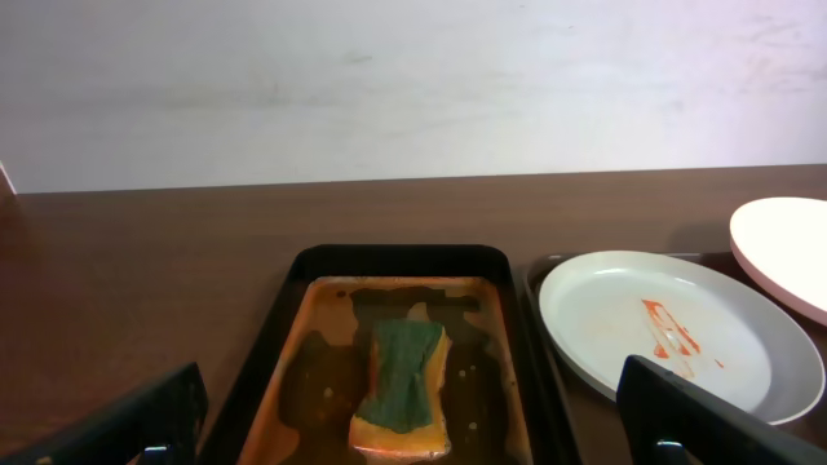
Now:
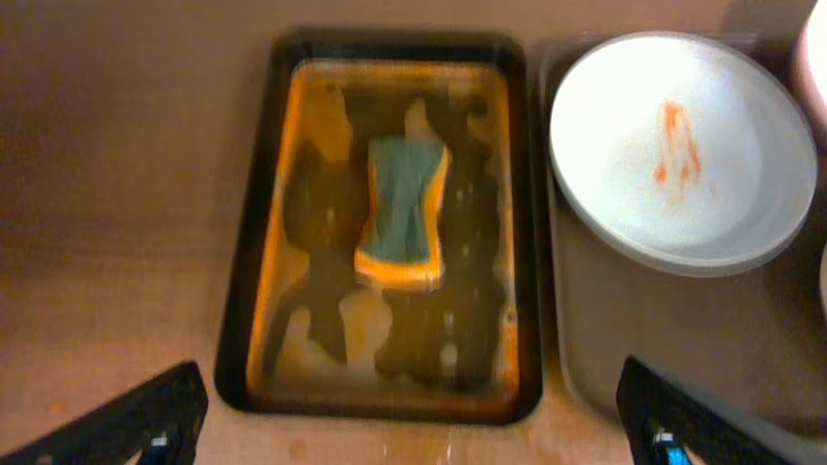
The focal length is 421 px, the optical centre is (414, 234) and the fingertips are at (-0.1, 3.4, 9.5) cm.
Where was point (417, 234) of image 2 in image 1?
[419, 398]
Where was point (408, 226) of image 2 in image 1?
[409, 393]
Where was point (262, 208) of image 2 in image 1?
[259, 388]
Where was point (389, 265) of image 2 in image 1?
[388, 433]
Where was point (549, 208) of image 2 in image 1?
[556, 382]
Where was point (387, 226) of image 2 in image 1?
[386, 390]
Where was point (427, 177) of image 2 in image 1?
[427, 351]
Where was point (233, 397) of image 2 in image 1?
out of view
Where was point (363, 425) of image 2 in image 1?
out of view
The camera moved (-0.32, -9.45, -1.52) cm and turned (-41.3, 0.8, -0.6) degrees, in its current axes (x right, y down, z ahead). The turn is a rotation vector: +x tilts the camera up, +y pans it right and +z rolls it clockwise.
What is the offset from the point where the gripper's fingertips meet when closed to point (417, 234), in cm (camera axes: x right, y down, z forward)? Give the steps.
Same point in image 1: (419, 398)
Lens distortion: small
Without the rotation = (419, 398) rotated by (41.3, -0.8, 0.6) degrees = (413, 81)
Disparity in y = 81 - 234 = -153 px
Pixels from centre = 81 - 234 = -153 px
Depth = (focal length * move down - pixels from centre * move ahead) / disparity = (421 * (-9.45) - (-153) * (-1.52)) / (-153) = (-3978.45 - 232.56) / (-153) = -4211.01 / (-153) = 27.5 cm
Right of the camera = (x - centre x) * depth / focal length = (417 - 414) * 27.5 / 421 = 0.2 cm
Down from the camera = (y - centre y) * depth / focal length = (234 - 234) * 27.5 / 421 = 0.0 cm
From the fingertips = (right, down, depth) - fingertips = (0.2, 0.0, 27.5) - (-0.1, 3.4, 9.5) = (0.3, -3.4, 18.0) cm
Between the fingers? no
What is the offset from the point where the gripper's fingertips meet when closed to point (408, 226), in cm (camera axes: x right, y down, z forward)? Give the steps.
Same point in image 1: (409, 393)
Lens distortion: small
Without the rotation = (409, 393) rotated by (41.3, -0.8, 0.6) degrees = (403, 76)
Disparity in y = 76 - 226 = -150 px
Pixels from centre = 76 - 234 = -158 px
Depth = (focal length * move down - pixels from centre * move ahead) / disparity = (421 * (-9.45) - (-158) * (-1.52)) / (-150) = (-3978.45 - 240.16) / (-150) = -4218.61 / (-150) = 28.1 cm
Right of the camera = (x - centre x) * depth / focal length = (408 - 414) * 28.1 / 421 = -0.4 cm
Down from the camera = (y - centre y) * depth / focal length = (226 - 234) * 28.1 / 421 = -0.5 cm
From the fingertips = (right, down, depth) - fingertips = (-0.4, -0.5, 28.1) - (-0.1, 3.4, 9.5) = (-0.3, -3.9, 18.6) cm
Between the fingers? no
